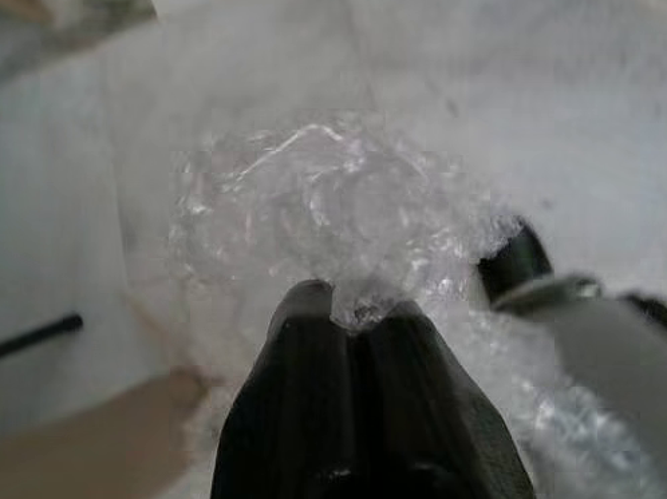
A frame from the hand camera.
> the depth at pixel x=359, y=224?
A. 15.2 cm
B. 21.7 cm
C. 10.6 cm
C. 10.6 cm
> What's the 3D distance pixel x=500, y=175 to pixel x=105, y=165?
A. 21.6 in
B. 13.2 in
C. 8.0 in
A. 21.6 in
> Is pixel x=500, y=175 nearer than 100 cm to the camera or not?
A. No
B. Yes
B. Yes
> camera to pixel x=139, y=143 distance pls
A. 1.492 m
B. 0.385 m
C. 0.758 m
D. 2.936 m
C. 0.758 m
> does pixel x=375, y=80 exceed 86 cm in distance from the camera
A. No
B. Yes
A. No
